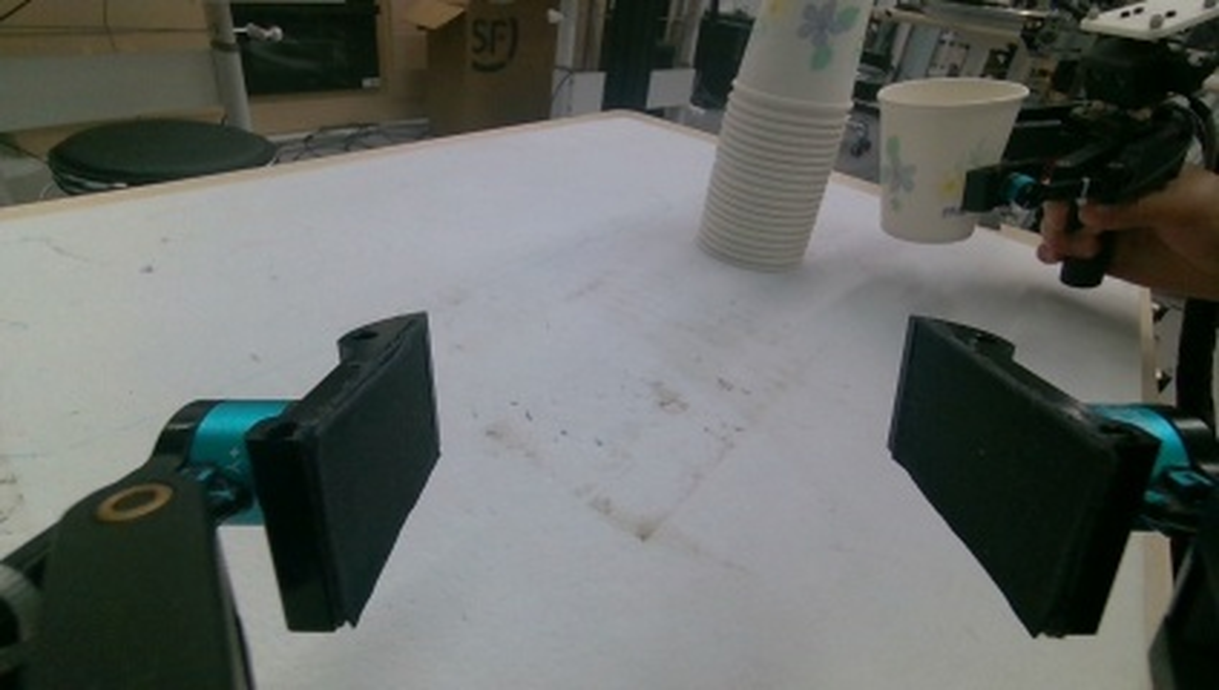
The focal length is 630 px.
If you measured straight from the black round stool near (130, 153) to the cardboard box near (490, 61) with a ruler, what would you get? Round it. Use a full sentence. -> As the crow flies, the black round stool near (130, 153) to the cardboard box near (490, 61) is 173 cm.
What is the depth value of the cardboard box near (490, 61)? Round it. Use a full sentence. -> Relative to the camera, the cardboard box near (490, 61) sits at a depth of 248 cm.
